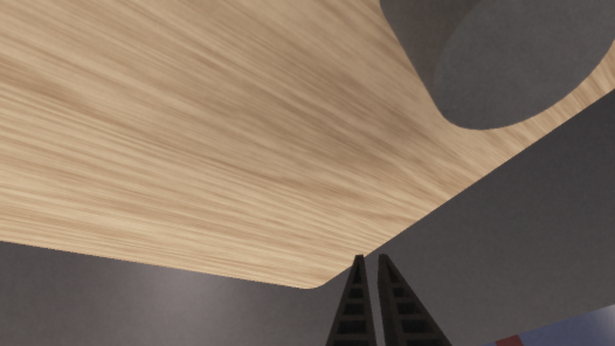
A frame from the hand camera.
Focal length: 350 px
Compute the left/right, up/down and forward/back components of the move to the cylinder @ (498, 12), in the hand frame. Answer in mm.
Right: 14 mm, up: 73 mm, back: 18 mm.

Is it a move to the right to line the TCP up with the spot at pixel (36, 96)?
No.

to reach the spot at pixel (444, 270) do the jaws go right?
Yes.

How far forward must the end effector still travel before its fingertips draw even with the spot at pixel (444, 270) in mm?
108 mm.

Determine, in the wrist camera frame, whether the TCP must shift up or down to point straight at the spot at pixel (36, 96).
Up.

